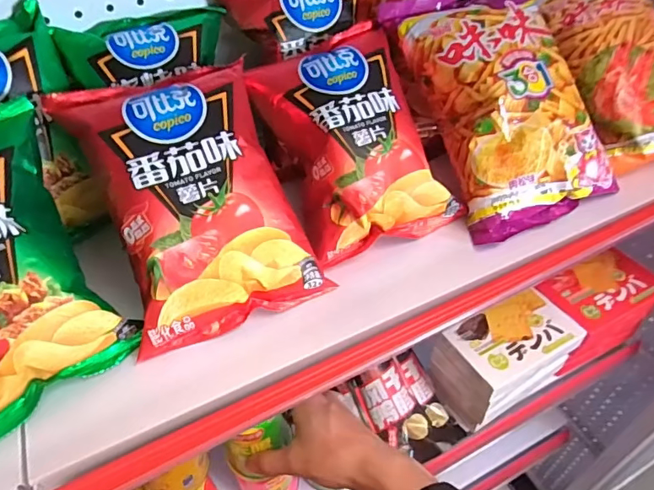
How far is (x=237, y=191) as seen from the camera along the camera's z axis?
1.022 ft

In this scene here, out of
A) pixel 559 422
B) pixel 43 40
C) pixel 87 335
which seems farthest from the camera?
pixel 559 422

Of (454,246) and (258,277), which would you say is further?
(454,246)

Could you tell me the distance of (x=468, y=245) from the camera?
1.271ft

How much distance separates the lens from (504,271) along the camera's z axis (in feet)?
1.179

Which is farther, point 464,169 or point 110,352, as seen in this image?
point 464,169

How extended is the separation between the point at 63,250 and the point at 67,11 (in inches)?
8.04

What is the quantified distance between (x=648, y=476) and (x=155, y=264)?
1478 millimetres

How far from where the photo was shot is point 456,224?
402mm

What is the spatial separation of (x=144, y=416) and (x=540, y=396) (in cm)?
54.1

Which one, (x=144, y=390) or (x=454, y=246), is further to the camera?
(x=454, y=246)

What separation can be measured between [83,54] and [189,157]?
137 mm

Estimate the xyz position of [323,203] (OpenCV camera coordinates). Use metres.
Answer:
(-0.003, -0.032, 0.366)

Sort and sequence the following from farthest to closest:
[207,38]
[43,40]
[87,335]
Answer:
[207,38]
[43,40]
[87,335]

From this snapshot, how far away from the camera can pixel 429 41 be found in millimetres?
384

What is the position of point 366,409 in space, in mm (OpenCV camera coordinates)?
(46, 194, 571)

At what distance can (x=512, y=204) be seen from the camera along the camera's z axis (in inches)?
14.92

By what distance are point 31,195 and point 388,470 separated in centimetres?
31.2

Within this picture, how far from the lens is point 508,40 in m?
0.387

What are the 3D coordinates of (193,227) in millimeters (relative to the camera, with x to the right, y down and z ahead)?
(-85, -11, 300)

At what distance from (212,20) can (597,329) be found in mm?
554

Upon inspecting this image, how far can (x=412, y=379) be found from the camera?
603 mm

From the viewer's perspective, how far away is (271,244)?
1.042 ft
